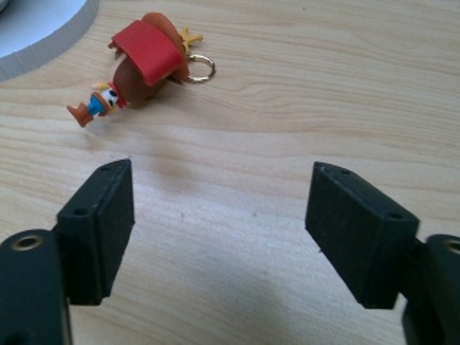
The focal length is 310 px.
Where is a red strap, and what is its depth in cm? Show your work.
Position in the image: (151, 52)
Edges: (134, 63), (164, 34)
Apparent size = √((164 - 134)² + (63 - 34)²) = 42 px
Actual size ≈ 1.9 cm
Distance from the camera = focal length · actual size / apparent size = 310 · 1.9 / 42 = 14.0 cm
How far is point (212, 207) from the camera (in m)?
0.148
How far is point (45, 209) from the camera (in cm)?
14.8
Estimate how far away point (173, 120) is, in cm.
17.7
